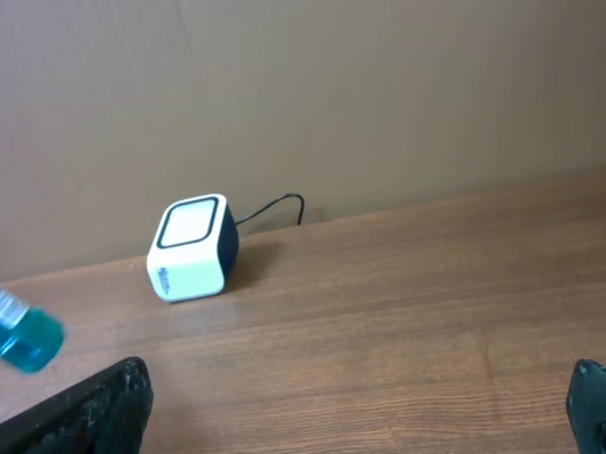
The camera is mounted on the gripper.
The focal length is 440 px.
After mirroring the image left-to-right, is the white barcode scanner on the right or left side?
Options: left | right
right
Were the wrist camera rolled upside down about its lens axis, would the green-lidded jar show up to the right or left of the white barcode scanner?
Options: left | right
right
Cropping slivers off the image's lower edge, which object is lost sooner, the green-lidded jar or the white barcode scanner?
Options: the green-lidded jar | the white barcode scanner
the green-lidded jar
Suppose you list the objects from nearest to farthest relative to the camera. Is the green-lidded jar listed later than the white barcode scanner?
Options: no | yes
no
